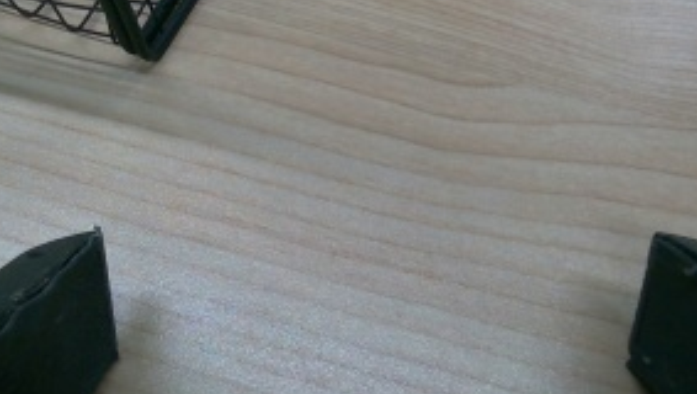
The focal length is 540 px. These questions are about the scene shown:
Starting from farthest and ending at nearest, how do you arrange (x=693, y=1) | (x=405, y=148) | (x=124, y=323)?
(x=693, y=1) > (x=405, y=148) > (x=124, y=323)

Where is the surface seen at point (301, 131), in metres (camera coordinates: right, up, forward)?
(-0.010, 0.014, 0.117)

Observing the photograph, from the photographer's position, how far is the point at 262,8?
134mm

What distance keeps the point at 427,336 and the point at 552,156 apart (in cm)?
4.9

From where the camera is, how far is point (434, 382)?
93 mm

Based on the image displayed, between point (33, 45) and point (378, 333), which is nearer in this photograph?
point (378, 333)

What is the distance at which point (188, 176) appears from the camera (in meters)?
0.110

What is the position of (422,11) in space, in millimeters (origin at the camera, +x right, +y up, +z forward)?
(18, 46, 136)

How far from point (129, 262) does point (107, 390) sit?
0.94 inches

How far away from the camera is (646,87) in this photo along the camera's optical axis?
12.8 centimetres

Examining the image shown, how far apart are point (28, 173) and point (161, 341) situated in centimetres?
4.8

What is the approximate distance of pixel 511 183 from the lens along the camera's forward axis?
0.113m

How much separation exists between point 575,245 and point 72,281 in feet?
0.296

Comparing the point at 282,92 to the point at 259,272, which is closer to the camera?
the point at 259,272

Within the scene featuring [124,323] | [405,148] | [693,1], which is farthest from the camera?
[693,1]

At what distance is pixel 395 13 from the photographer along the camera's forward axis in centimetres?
13.5

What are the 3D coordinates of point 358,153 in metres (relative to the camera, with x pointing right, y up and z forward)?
(0.002, 0.009, 0.115)

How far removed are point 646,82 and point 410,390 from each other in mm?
92

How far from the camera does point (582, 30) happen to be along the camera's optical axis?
13.6cm

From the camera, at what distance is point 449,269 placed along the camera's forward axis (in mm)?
103

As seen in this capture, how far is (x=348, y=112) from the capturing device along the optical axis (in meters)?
0.120

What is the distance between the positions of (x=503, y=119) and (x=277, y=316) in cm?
6.6

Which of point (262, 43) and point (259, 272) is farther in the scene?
point (262, 43)
